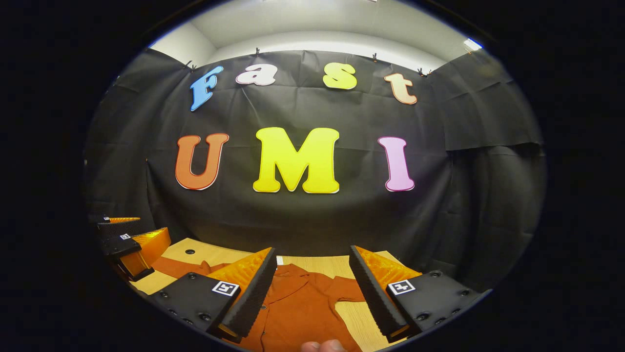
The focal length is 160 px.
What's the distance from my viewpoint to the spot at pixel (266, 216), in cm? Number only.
63.6
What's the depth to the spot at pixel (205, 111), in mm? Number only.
596
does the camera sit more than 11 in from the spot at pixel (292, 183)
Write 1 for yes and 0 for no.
1
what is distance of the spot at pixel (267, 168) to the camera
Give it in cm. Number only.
64.9
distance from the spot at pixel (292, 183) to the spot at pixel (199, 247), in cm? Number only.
62.0
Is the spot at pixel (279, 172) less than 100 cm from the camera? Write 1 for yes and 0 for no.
1
